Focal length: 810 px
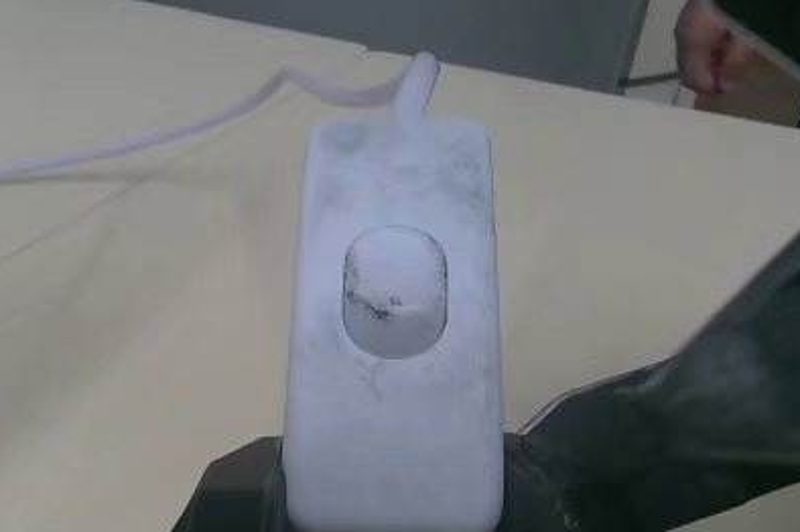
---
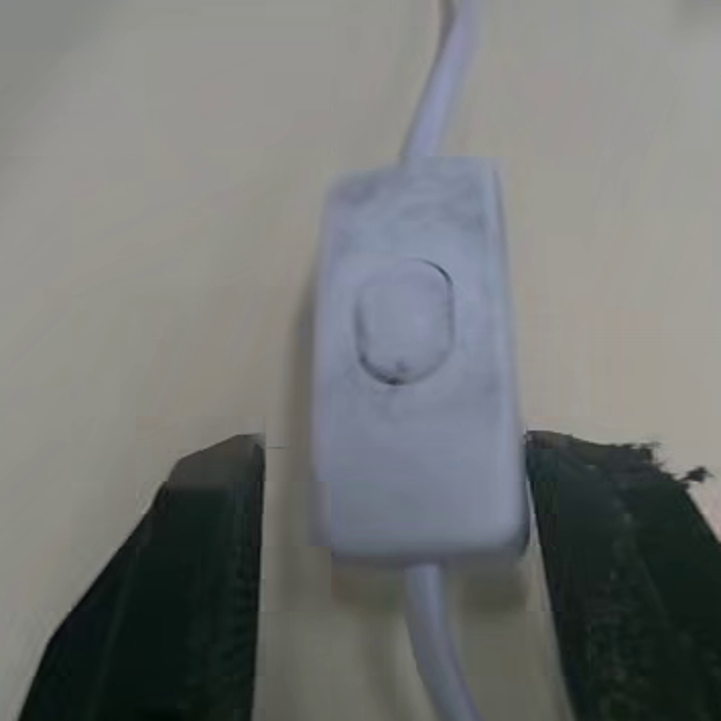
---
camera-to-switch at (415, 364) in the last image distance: 10 centimeters
